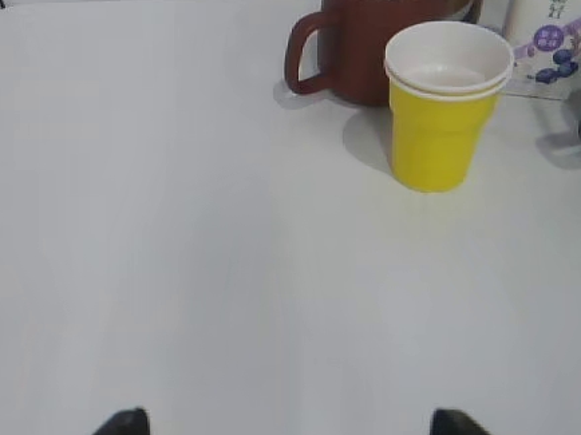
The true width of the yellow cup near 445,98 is 5.8 centimeters.
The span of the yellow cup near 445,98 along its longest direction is 9.9 centimeters.
